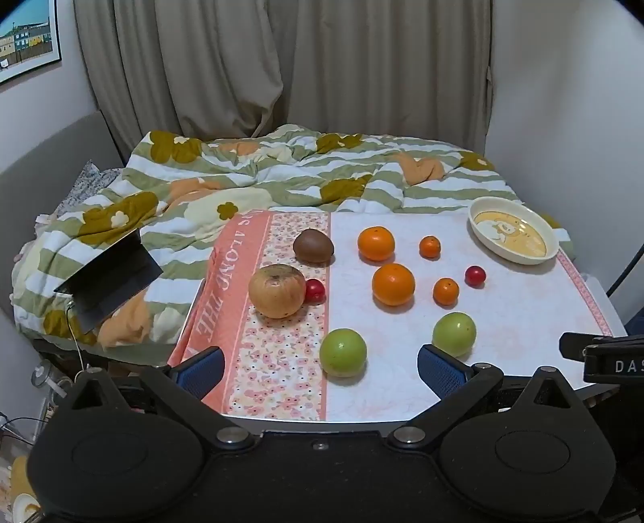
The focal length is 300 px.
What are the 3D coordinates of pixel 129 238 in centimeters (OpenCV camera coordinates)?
(-51.4, -11.3, 68.2)

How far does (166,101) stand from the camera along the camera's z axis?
3.971 ft

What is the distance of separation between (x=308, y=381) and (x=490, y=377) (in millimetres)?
262

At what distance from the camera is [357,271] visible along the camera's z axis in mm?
445

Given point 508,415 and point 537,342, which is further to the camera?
point 537,342

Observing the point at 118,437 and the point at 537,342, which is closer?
the point at 118,437

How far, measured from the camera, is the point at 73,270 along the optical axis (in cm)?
68.5

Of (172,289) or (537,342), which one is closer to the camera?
(537,342)

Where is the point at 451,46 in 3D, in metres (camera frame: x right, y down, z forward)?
(0.659, -1.193, 1.073)

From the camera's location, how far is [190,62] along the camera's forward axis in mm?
1064

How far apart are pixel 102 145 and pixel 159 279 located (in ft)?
3.802

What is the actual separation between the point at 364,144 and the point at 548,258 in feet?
3.377

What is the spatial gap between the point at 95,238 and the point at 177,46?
100.6 centimetres

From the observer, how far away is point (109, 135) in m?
1.234

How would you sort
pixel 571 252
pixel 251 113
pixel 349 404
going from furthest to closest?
1. pixel 251 113
2. pixel 571 252
3. pixel 349 404

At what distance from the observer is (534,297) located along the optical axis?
391 millimetres

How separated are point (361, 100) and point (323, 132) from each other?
0.277 metres

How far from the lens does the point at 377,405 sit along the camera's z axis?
0.297m

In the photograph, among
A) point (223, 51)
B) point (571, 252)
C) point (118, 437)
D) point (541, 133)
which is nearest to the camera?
point (118, 437)

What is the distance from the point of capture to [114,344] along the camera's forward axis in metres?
0.647

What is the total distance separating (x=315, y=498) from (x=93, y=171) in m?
1.629

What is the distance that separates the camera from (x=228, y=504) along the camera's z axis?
0.040 m

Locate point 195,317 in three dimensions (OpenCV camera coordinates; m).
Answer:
(-0.155, 0.045, 0.347)
